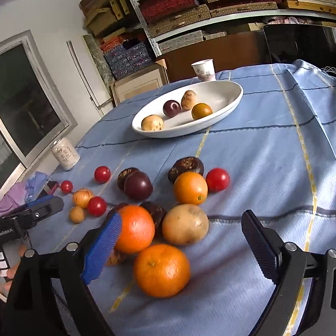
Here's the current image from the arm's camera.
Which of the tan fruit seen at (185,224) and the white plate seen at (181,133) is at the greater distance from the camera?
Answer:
white plate
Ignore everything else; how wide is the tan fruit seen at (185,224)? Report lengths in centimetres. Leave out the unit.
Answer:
4.3
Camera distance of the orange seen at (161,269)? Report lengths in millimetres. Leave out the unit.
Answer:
106
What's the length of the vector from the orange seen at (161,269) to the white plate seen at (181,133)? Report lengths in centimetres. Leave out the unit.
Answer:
21.7
